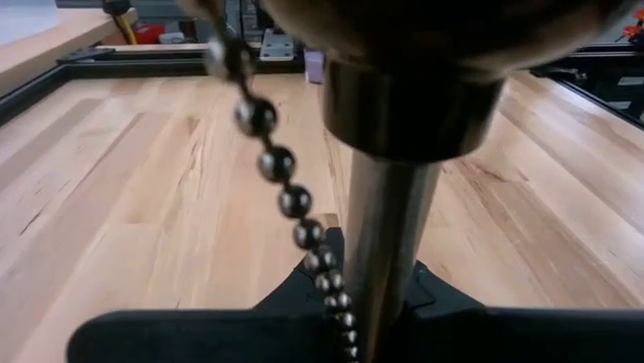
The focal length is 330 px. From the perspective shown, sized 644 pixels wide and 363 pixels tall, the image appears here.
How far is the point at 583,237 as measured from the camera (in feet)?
0.790

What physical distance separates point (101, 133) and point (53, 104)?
0.122 m

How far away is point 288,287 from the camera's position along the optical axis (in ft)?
0.214

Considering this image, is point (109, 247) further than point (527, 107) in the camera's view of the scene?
No

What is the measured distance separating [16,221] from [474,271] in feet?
1.103

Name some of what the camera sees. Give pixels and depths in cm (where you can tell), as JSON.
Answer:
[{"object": "bead chain", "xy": [292, 197]}, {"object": "stem", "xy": [388, 233], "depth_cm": 5.4}]

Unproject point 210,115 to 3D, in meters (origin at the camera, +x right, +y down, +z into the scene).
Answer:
(-0.131, -0.078, 0.388)

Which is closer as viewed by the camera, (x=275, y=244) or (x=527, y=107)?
(x=275, y=244)

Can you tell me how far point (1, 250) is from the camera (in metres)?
0.227

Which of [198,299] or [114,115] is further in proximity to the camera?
[114,115]

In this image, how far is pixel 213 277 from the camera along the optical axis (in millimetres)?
211

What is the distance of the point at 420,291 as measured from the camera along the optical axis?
6.3 cm

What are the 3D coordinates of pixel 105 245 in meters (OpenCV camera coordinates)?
(-0.153, 0.045, 0.231)

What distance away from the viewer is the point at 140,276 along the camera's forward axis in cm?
21.1

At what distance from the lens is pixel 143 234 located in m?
0.240

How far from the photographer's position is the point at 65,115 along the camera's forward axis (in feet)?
1.280

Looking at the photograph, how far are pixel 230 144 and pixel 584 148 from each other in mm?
369
